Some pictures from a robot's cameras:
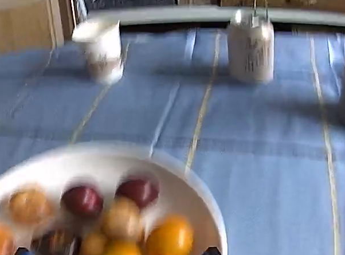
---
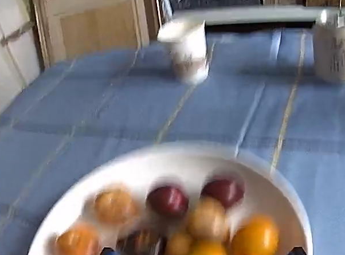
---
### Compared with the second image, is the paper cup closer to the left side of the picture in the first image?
Yes.

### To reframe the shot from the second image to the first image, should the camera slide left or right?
Right.

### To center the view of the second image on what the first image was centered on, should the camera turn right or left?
Right.

